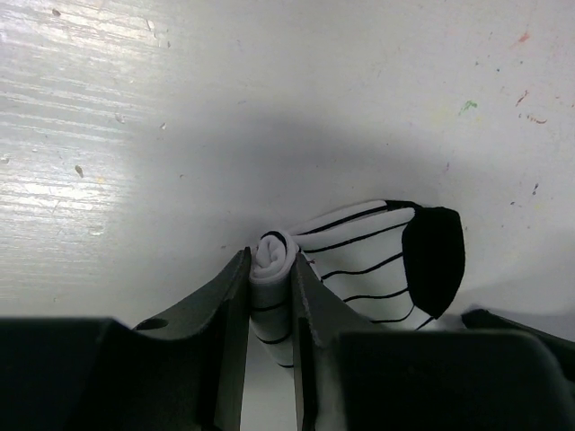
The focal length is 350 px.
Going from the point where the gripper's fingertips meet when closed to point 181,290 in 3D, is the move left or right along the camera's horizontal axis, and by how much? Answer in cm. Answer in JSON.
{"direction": "left", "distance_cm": 4.0}

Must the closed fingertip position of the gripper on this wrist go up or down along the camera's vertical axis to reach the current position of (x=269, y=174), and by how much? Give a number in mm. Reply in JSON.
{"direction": "up", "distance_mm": 36}

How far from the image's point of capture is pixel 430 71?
0.506 feet

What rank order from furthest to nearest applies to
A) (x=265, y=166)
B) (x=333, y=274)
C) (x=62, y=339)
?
(x=333, y=274) > (x=265, y=166) > (x=62, y=339)

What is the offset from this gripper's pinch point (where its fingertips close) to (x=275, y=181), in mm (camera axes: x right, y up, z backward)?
(1, 33, 0)

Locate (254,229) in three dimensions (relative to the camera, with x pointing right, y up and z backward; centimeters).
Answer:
(-1.4, -0.5, -15.3)

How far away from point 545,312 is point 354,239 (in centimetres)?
15.9

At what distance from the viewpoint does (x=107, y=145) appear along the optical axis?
0.419 ft

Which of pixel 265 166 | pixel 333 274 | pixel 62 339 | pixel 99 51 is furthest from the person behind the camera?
pixel 333 274

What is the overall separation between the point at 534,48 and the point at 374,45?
8.5cm

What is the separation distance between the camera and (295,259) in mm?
136

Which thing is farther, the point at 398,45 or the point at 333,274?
the point at 333,274

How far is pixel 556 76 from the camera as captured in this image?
17.4cm

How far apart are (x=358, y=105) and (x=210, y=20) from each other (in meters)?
0.07

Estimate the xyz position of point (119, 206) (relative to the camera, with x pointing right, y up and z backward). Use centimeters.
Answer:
(-6.4, 0.5, -13.5)

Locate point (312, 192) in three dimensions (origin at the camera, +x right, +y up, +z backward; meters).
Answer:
(0.011, 0.011, -0.156)

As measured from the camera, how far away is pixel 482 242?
19.3cm

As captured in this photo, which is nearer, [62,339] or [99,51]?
[62,339]

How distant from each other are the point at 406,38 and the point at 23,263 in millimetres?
177

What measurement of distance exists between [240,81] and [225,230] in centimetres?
6.0

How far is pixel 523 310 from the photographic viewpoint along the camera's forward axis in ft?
0.72

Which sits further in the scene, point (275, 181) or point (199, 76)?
point (275, 181)

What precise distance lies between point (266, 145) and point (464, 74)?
0.10m

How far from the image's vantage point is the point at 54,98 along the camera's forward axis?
11.9 centimetres

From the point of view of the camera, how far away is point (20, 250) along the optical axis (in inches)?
5.12

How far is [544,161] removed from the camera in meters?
0.19

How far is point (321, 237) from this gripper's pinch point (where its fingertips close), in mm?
26
